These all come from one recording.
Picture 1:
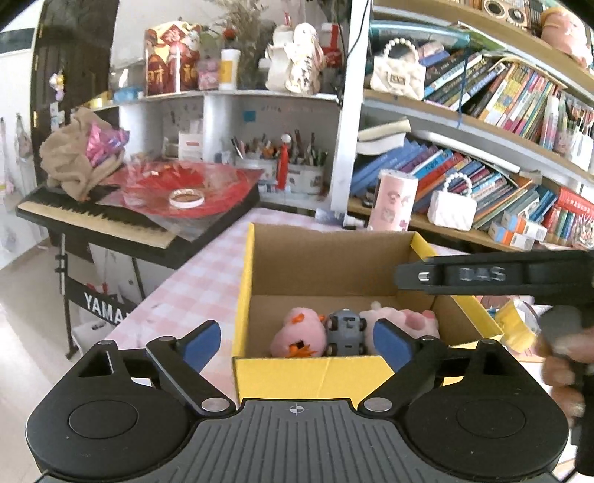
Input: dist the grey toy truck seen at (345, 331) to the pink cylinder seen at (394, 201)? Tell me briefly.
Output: Just about 318 millimetres.
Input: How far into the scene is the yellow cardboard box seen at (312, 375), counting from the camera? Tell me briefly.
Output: Somewhere near 184 millimetres.
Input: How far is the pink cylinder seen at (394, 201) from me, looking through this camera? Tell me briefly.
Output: Roughly 513 millimetres from the viewpoint.
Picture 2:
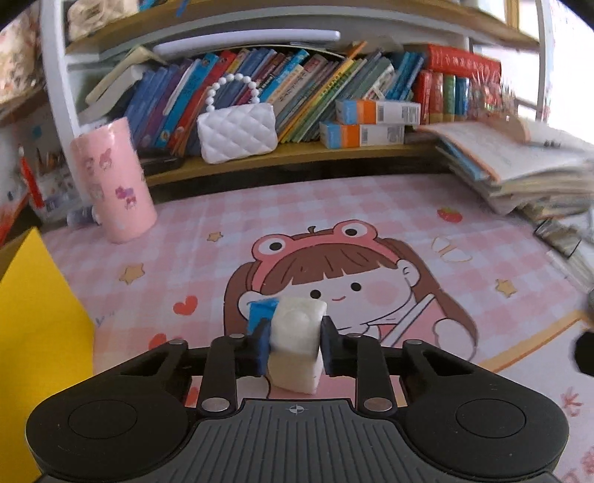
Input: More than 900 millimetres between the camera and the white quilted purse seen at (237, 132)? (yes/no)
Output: no
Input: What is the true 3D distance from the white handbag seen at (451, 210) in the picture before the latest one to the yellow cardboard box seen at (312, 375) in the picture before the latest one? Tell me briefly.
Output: 596 millimetres or so.
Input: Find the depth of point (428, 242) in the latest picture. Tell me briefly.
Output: Approximately 288 millimetres.
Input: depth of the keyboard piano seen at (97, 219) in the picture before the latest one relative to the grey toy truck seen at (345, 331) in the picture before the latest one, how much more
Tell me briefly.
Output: Looks like 263 millimetres.
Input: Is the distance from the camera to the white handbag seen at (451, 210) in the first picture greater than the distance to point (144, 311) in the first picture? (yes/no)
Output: yes
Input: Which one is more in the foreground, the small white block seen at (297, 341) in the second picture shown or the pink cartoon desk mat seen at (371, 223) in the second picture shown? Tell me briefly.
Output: Looks like the small white block.
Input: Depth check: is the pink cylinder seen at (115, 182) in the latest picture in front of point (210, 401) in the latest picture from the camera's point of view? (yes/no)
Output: no
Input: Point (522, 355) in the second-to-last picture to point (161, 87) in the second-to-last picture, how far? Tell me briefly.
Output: Estimated: 1066 millimetres.
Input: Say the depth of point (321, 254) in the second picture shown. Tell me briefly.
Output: Depth: 286 millimetres.
